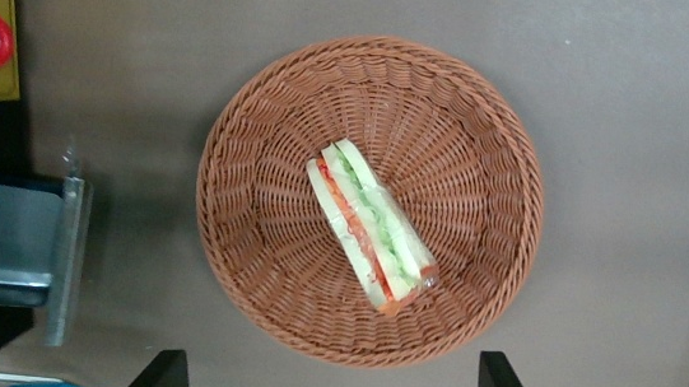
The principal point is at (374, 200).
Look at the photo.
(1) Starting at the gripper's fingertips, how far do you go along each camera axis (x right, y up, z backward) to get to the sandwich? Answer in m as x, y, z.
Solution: (0.010, 0.032, -0.219)
